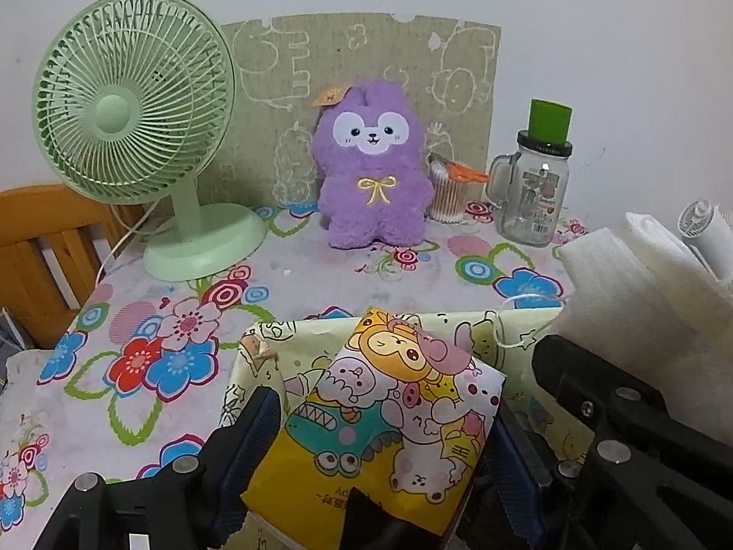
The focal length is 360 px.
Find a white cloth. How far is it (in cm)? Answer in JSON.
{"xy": [642, 308], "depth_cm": 7.8}
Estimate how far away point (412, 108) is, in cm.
46.1
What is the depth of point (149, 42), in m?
0.197
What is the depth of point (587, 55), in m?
0.400
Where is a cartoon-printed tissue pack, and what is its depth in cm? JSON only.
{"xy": [393, 426], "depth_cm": 8.7}
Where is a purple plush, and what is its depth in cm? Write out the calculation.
Location: (376, 191)
Edges: (321, 171), (422, 160)
Span in the image = sqrt((422 - 321)^2 + (171 - 160)^2) = 102 px
True span ≈ 12.3 cm
Distance = focal length * true span / span in the image = 360 * 12.3 / 102 = 43.4 cm
